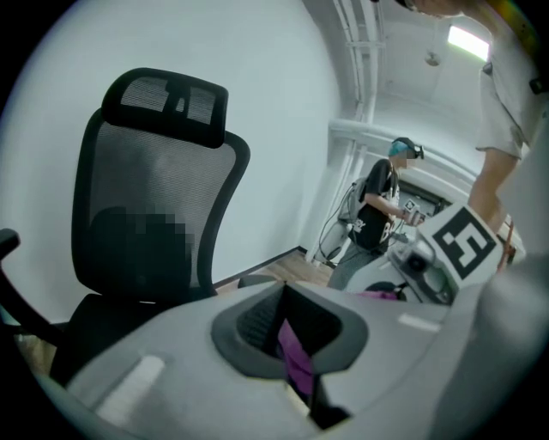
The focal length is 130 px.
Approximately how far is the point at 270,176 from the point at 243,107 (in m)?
0.61

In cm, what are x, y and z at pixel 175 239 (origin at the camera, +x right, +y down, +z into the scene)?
(-25.8, 4.8, 27.4)

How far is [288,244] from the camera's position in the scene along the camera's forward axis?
209.5 cm

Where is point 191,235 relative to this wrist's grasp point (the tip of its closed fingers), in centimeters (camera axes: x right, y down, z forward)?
(-23.4, -1.3, 19.0)

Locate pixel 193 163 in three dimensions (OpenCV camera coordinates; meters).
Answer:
(-0.209, -0.140, 0.271)

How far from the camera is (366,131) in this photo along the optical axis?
1.39 metres

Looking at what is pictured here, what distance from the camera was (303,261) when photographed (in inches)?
89.23

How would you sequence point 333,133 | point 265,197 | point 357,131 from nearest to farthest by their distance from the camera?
point 265,197 → point 357,131 → point 333,133

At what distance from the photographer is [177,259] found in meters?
0.28

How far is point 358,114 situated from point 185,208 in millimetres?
2639

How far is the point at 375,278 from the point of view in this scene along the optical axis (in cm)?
11.0

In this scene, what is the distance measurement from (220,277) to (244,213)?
2.167 feet

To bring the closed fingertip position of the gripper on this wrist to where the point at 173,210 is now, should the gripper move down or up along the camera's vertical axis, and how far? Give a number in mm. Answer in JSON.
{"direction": "up", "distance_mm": 76}

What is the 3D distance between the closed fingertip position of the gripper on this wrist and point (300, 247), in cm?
253.6

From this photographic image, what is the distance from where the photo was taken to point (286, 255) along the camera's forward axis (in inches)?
88.57

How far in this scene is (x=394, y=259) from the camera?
0.361ft

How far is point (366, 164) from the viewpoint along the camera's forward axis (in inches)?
74.05

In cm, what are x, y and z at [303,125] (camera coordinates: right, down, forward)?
(27.2, -102.2, 120.2)

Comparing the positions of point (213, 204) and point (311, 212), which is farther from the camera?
point (311, 212)

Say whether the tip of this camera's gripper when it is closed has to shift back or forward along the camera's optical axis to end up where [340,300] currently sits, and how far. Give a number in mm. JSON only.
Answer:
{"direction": "back", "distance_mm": 38}

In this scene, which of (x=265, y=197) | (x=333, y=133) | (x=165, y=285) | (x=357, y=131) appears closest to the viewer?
(x=165, y=285)

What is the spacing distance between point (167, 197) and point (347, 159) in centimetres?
232.1

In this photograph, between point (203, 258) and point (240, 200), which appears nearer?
point (203, 258)

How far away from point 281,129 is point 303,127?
382 millimetres

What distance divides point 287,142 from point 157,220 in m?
1.23

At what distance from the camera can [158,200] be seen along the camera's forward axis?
0.787 ft

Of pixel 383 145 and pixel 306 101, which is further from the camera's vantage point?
pixel 383 145
